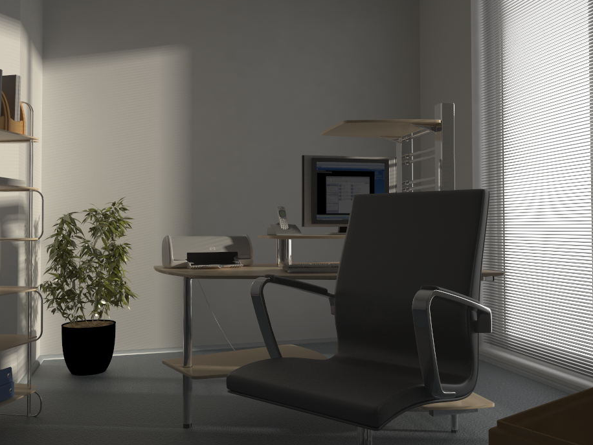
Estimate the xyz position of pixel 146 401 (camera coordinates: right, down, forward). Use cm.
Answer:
(-80, 96, 312)

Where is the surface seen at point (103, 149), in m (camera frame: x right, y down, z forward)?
(-1.42, -0.54, 4.25)

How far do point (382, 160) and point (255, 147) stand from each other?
171 centimetres

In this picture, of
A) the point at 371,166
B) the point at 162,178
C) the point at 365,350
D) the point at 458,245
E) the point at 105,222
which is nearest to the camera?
the point at 458,245

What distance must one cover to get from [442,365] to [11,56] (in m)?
2.95

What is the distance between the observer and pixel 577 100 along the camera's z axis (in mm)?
3387

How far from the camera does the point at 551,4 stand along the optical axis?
3447 mm

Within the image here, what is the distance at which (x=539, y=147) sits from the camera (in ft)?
11.6

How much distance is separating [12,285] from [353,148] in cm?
273

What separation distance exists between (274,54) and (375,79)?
0.88m

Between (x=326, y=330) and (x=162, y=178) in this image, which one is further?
(x=326, y=330)

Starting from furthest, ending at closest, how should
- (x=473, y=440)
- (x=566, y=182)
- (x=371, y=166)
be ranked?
(x=566, y=182)
(x=371, y=166)
(x=473, y=440)

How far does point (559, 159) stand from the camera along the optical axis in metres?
3.54

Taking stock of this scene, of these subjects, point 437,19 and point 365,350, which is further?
point 437,19

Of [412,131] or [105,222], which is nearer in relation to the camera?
[412,131]

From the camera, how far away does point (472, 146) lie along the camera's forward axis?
164 inches

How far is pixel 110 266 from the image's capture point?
3793 millimetres

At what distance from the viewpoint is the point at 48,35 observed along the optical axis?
4.16m

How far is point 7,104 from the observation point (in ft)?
9.03

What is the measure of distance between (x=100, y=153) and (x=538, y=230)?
3.09 m

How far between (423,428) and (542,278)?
157 cm

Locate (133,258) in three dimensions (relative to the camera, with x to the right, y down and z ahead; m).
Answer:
(-1.21, 0.26, 4.30)

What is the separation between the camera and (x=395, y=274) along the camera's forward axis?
1.81m
